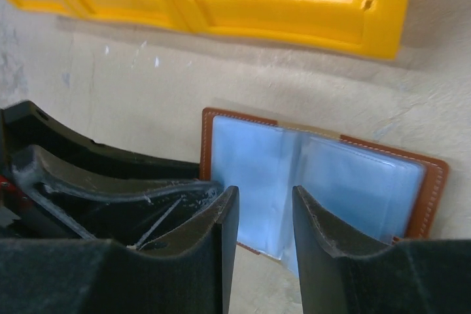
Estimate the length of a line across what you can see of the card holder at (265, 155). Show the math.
Physical span ≈ 15.5 cm
Edges: (200, 172), (429, 232)
Span in the image = sqrt((429 - 200)^2 + (232 - 172)^2) = 237 px
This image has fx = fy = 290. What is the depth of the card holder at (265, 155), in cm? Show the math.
Distance = focal length * physical span / span in the image = 290 * 15.5 / 237 = 19.0 cm
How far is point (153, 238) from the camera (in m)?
0.183
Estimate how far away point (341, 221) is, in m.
0.095
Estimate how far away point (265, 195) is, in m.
0.196
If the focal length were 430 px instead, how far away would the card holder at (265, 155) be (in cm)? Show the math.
Distance = focal length * physical span / span in the image = 430 * 15.5 / 237 = 28.1 cm
